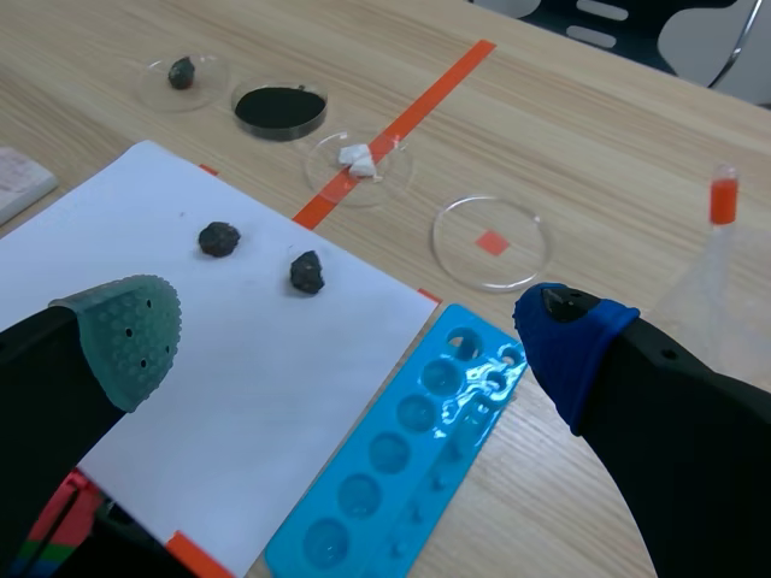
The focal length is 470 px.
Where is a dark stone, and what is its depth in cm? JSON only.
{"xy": [306, 279], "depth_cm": 32.7}
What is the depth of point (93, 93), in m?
0.446
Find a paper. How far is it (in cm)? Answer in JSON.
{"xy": [277, 370], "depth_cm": 30.6}
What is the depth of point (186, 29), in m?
0.511
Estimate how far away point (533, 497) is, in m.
0.271
